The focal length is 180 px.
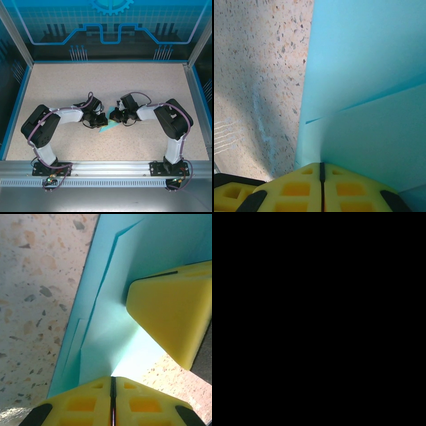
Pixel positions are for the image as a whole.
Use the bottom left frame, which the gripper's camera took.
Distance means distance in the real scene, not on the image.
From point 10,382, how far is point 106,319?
47 millimetres

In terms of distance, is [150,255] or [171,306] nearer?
[171,306]

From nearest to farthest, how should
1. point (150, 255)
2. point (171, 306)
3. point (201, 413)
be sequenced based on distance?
point (171, 306)
point (150, 255)
point (201, 413)

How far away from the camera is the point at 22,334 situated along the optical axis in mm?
67

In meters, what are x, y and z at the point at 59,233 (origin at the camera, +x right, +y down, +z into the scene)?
(-0.016, -0.029, 0.061)

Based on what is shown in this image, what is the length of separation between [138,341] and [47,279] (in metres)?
0.06

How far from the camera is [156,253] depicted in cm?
8.8

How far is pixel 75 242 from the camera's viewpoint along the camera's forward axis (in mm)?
65

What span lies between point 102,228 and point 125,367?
3.04 inches

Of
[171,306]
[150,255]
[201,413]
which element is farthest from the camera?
[201,413]

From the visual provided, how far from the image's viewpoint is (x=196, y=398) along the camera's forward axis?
21.1 cm

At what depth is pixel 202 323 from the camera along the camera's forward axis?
5.9 cm

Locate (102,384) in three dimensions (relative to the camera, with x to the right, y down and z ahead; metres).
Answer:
(-0.001, 0.028, 0.079)

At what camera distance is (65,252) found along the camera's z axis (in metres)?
0.06

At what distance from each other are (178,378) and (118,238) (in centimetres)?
13.6

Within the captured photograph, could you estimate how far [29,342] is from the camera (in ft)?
0.23

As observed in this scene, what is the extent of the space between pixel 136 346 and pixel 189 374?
0.10 m

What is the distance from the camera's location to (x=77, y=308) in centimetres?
7.5

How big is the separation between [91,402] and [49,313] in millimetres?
38

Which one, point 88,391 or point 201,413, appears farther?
point 201,413

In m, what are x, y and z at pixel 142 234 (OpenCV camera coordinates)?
(0.016, -0.039, 0.079)

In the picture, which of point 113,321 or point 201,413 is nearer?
point 113,321

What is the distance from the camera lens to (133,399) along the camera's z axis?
6.8cm
